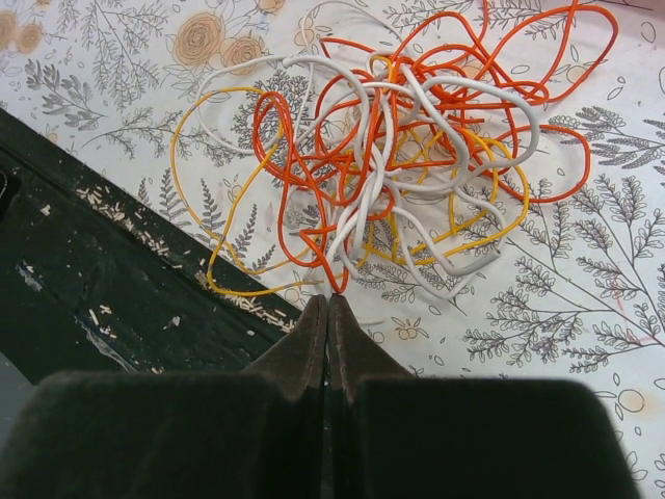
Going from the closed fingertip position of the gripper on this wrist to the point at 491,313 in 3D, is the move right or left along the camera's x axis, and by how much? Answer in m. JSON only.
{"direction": "right", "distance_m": 0.075}

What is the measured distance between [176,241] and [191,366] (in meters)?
0.080

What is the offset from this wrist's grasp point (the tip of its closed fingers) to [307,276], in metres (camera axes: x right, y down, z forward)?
(-0.013, -0.007, 0.072)

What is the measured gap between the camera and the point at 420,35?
0.222 meters

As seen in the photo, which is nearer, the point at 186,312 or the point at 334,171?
the point at 334,171

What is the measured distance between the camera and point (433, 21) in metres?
0.221

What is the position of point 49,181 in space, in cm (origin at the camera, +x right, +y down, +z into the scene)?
(-21.7, -5.6, 31.0)

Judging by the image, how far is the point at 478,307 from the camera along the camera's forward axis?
191 millimetres

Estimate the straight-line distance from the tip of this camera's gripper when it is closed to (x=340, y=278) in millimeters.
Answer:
66

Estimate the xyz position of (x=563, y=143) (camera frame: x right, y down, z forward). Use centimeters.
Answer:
(10.8, -5.2, 19.0)

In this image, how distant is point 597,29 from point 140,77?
279 mm

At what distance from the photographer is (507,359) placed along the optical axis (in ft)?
0.601

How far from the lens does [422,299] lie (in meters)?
0.200

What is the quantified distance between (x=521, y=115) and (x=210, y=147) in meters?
0.179

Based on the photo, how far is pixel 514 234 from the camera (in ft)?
0.625

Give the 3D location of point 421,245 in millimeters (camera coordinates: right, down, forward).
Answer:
(44, -4, 202)

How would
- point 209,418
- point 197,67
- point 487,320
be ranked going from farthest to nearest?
point 197,67, point 487,320, point 209,418

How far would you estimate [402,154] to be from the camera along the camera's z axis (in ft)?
0.703

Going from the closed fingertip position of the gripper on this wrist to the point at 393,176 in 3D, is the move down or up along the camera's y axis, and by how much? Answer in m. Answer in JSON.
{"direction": "up", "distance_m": 0.059}

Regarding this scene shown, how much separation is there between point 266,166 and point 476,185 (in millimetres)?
113

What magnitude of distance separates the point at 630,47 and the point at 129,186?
292 millimetres

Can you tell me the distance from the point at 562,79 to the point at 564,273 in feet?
0.308

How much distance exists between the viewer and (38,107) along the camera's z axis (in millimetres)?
317

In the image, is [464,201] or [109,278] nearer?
[464,201]

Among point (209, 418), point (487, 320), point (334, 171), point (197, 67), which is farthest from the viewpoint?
point (197, 67)

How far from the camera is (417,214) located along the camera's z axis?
0.679 ft
